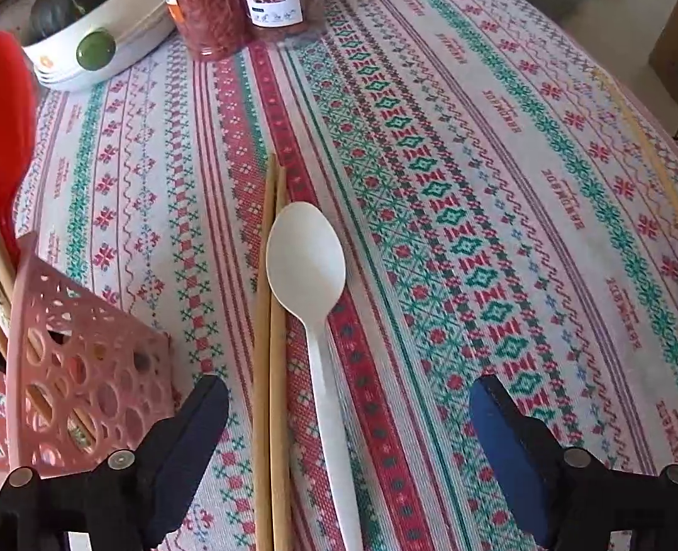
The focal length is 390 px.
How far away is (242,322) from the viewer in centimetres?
18.0

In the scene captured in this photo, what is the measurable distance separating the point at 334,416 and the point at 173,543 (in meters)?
0.11

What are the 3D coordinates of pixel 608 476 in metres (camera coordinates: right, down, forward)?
(0.059, 0.044, 0.061)

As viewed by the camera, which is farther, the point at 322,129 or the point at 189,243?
the point at 322,129

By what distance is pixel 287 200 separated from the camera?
20.4 centimetres

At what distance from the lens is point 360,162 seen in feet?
0.69

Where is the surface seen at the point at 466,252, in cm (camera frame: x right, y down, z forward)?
(6.2, -1.1, 18.1)

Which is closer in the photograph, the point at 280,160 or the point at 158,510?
the point at 158,510

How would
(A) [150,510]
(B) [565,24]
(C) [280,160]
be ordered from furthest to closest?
(B) [565,24] → (C) [280,160] → (A) [150,510]

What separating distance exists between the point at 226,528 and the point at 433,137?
23.2 cm

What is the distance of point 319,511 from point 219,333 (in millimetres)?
95

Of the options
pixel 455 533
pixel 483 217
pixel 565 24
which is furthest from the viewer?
pixel 565 24

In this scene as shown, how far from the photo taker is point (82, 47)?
19.2 centimetres

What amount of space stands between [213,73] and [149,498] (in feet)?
0.93

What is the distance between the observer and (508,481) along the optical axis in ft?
0.26

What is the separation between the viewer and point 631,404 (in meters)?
0.14

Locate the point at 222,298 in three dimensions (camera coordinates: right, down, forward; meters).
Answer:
(-0.058, 0.011, 0.185)

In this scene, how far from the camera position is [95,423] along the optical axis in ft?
0.34

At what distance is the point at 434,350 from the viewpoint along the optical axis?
6.50 inches

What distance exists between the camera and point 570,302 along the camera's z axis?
164 millimetres

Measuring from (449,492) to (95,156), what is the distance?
1.001ft

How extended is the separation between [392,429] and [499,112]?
196 millimetres

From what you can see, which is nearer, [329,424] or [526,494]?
[526,494]
